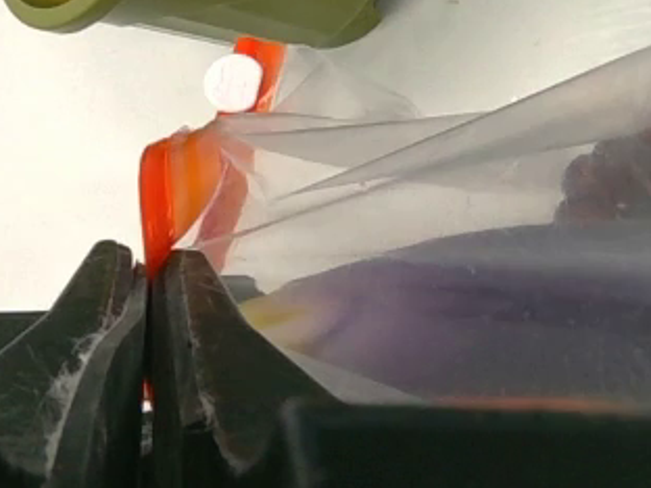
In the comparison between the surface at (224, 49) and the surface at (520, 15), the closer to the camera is the surface at (520, 15).
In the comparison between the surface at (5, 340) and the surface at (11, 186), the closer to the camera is the surface at (5, 340).
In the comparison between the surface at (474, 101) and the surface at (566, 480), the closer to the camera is the surface at (566, 480).
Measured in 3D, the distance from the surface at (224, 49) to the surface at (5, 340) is 36.7 cm.
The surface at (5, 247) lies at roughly 69.9 cm from the camera.
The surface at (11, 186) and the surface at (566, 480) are 71.7 cm apart.
